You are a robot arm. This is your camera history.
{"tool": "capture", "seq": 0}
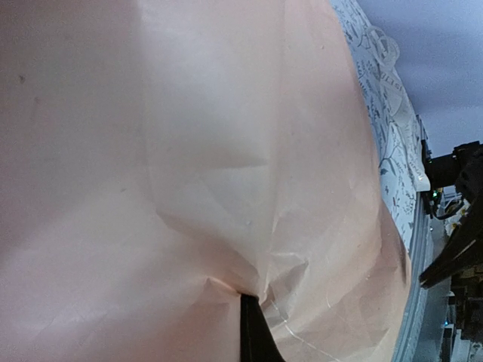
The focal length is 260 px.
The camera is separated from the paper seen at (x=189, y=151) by 4.1 inches.
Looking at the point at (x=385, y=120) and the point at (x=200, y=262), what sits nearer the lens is the point at (x=200, y=262).
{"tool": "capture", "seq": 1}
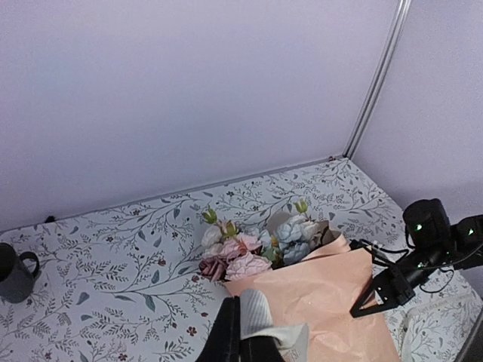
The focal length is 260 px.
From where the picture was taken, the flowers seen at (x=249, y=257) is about 15.7 inches away.
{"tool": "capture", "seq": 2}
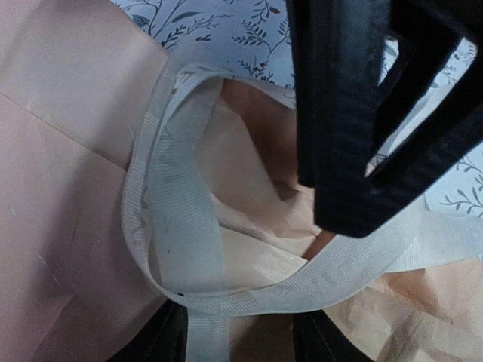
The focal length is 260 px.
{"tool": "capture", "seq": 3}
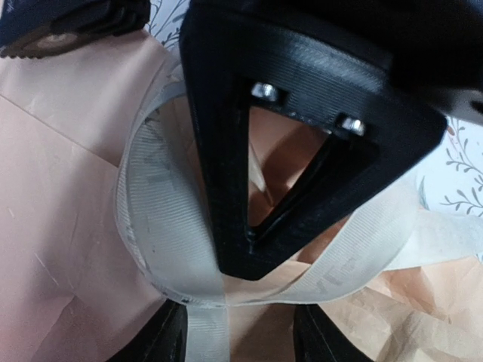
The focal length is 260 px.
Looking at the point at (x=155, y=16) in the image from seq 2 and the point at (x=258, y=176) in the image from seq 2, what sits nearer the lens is the point at (x=258, y=176) in the image from seq 2.
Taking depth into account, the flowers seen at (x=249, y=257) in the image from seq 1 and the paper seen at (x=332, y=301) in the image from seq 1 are 6.3 inches apart.
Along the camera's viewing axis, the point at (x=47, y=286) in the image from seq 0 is 2.4 inches out.
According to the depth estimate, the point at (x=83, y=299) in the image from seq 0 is 2.6 inches from the camera.
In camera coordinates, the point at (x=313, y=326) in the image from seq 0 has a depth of 4.6 inches.
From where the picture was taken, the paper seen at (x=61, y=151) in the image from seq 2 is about 3.5 inches away.
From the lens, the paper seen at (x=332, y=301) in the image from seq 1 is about 14.7 inches away.
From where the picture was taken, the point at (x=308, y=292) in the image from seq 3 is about 3.4 inches away.
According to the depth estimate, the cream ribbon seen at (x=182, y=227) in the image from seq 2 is 3.7 inches from the camera.
